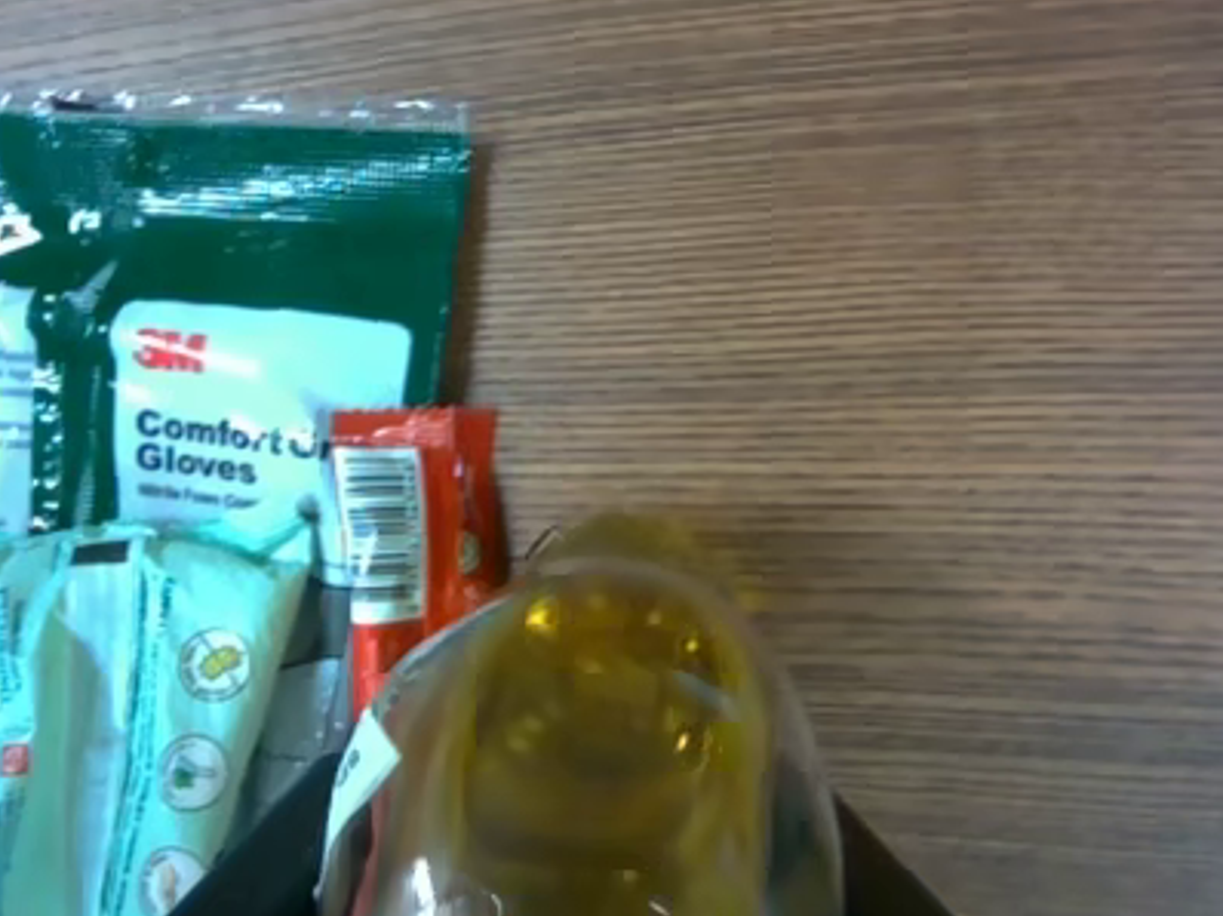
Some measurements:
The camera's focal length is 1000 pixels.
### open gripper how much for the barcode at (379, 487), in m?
0.014

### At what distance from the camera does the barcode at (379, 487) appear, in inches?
7.4

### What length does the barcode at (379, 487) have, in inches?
1.3

